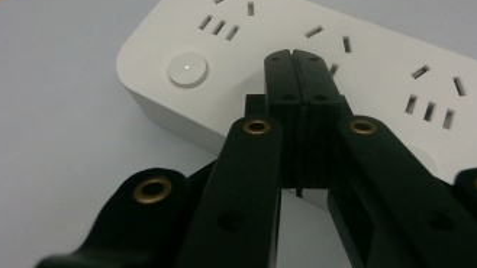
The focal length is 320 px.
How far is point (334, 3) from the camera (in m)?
0.172
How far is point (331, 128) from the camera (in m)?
0.082
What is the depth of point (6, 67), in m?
0.162
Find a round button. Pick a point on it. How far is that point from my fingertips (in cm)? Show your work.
Where the fingertips would meet: pixel (297, 99), depth ≈ 11.2 cm
Round button: pixel (186, 70), depth ≈ 11.8 cm
Forward = object depth − fingertip depth = 11.8 − 11.2 = 0.6 cm
Right of the fingertips ≈ -4.1 cm
Down from the fingertips ≈ -1.1 cm
Total distance = √(forward² + right² + down²) = √(0.6² + (-4.1)² + (-1.1)²) = 4.3 cm
